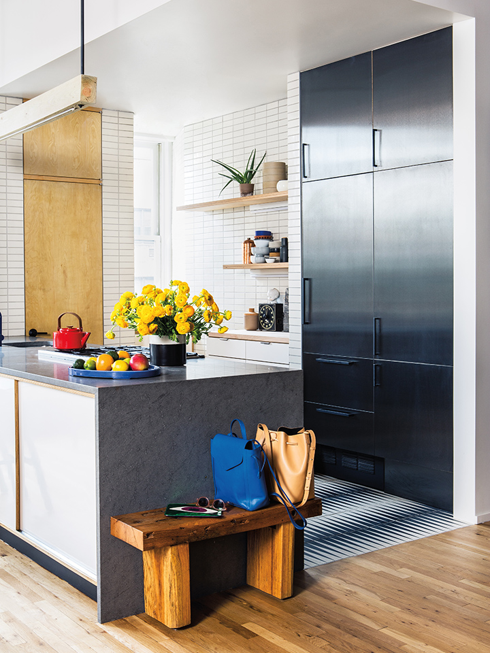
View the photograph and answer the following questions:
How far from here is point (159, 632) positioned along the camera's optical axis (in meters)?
2.66

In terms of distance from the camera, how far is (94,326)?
19.8 feet

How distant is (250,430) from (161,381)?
1.67ft

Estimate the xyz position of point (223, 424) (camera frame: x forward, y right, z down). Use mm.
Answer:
(3070, -92, 420)

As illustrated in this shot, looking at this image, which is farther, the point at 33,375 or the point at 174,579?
the point at 33,375

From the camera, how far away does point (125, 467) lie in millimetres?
2777

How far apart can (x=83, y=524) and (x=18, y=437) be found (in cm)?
70

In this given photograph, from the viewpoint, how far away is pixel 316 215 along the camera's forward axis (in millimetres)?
4988

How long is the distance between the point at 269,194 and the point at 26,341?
216 centimetres

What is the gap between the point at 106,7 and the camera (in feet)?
14.0

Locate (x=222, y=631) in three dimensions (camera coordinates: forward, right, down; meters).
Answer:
(2.66, -0.08, 1.13)

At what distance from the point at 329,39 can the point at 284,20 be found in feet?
1.38

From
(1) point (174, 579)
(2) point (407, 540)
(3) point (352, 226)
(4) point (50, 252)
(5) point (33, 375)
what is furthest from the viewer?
(4) point (50, 252)

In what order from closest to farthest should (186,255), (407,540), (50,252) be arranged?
(407,540)
(50,252)
(186,255)

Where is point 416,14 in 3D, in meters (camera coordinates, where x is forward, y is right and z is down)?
(3.88, 0.93, -1.69)

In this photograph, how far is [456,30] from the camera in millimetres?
3971

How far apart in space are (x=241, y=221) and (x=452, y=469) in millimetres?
3200

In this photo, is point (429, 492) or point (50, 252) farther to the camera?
point (50, 252)

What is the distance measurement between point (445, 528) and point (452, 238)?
160cm

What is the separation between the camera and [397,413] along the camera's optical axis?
4.44 metres

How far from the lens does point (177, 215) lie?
7422 mm

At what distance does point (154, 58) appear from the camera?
4766 millimetres

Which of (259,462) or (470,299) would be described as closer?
(259,462)
